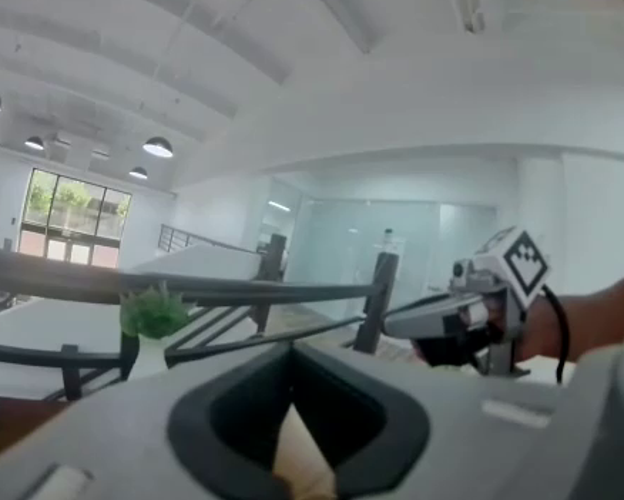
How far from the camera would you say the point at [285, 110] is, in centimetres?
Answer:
approx. 268.4 cm
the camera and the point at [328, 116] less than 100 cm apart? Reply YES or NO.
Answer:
NO
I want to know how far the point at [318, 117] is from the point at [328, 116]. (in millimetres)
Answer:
approx. 149 mm
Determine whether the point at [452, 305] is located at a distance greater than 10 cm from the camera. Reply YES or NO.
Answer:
YES
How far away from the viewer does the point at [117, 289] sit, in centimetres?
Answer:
approx. 36.2 cm
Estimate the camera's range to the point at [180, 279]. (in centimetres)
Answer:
approx. 49.1 cm
